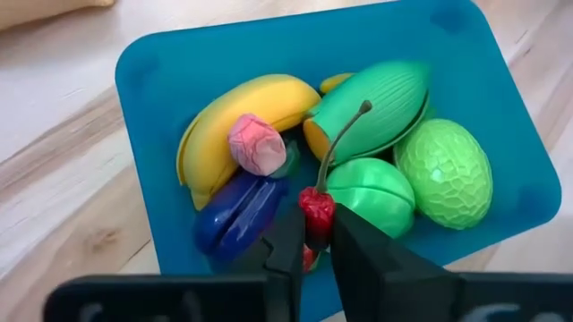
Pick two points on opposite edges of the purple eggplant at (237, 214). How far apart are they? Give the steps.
Real span ≈ 5.8 cm
Edges: (202, 252), (272, 178)
Apparent span = sqrt((272 - 202)^2 + (252 - 178)^2) = 102 px
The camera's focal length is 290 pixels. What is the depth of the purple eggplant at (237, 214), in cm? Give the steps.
Distance from the camera = focal length * real span / apparent span = 290 * 5.8 / 102 = 16.5 cm
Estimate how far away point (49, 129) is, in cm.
18.6
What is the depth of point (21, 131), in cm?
18.1
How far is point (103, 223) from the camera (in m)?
0.18
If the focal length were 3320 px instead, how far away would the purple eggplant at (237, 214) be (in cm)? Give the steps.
Distance from the camera = focal length * real span / apparent span = 3320 * 5.8 / 102 = 188.8 cm
